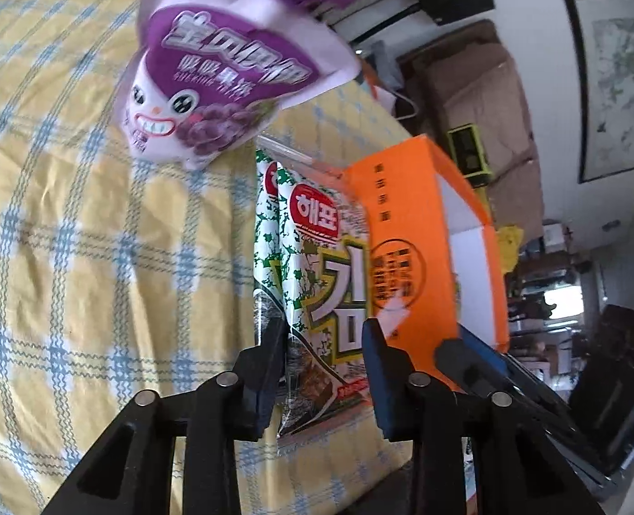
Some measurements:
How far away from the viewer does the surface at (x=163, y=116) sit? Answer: roughly 0.085 metres
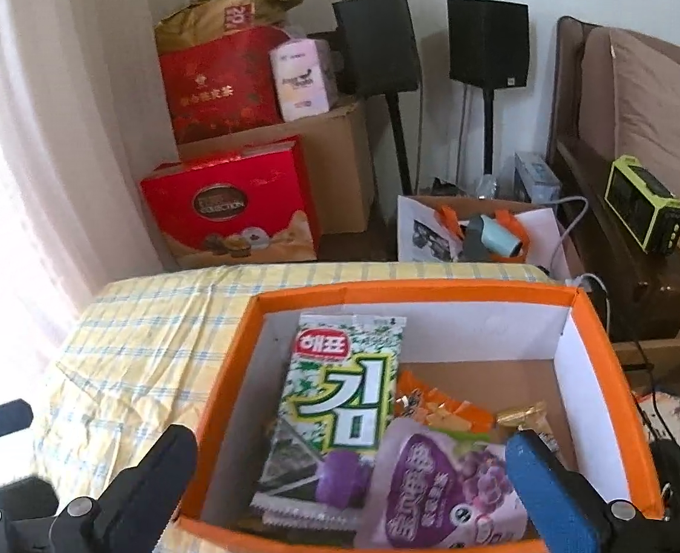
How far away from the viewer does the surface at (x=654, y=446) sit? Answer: roughly 0.294 metres
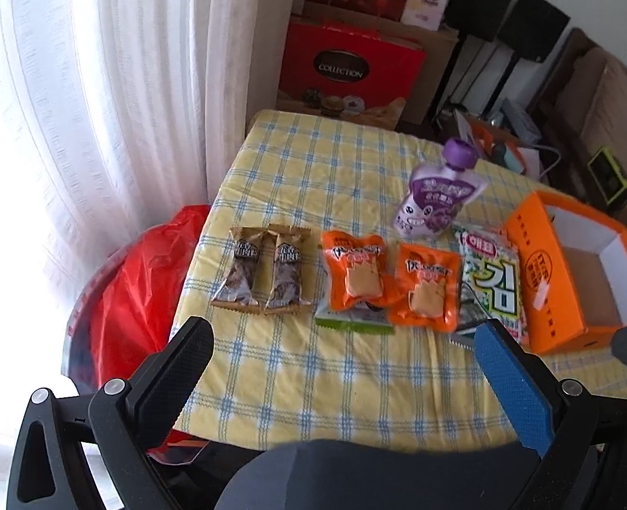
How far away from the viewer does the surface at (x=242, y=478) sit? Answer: roughly 0.179 metres
